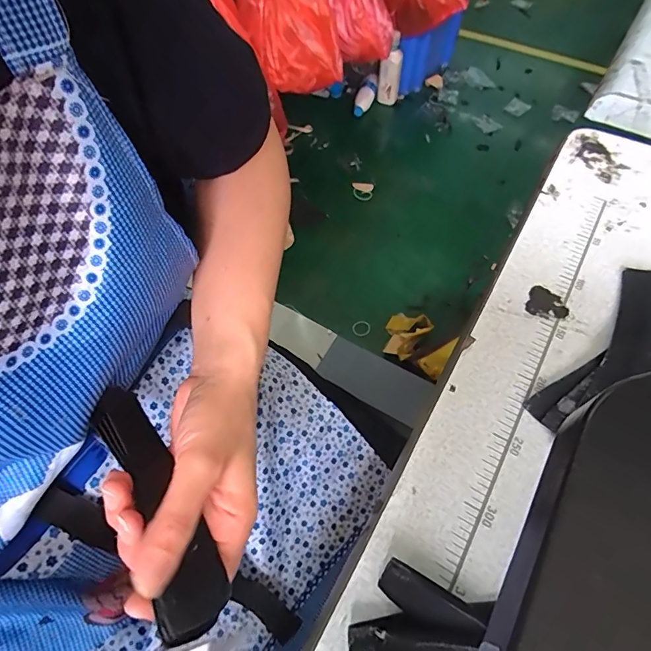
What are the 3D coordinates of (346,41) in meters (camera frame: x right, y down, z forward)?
(0.059, -0.780, 1.223)

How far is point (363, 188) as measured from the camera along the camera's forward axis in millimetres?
1448

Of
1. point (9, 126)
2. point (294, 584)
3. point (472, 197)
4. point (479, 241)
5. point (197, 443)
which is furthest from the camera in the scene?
point (472, 197)

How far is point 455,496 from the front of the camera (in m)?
0.279

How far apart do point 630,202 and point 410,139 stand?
4.492 feet

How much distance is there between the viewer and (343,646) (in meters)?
0.243

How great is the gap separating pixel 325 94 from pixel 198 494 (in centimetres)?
179.9

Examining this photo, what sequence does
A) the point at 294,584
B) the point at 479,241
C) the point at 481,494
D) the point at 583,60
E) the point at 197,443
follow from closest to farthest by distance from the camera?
the point at 197,443 → the point at 481,494 → the point at 294,584 → the point at 479,241 → the point at 583,60

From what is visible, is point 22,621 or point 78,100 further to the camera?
point 22,621

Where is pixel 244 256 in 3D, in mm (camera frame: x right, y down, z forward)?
(-58, -49, 316)

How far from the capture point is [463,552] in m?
0.264

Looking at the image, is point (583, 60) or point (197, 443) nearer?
point (197, 443)

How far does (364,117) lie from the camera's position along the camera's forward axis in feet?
5.574

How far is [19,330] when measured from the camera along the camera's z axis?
19.7 cm

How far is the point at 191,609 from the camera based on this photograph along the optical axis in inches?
8.19

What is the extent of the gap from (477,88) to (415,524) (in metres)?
1.926

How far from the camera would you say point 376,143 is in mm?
1653

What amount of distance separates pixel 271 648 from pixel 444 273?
3.517ft

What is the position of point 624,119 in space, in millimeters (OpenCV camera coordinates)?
(357, -246, 531)

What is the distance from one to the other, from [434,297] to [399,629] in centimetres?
106.2

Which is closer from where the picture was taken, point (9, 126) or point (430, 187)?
point (9, 126)

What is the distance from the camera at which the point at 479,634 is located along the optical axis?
0.232 meters

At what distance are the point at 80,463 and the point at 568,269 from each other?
0.400 metres
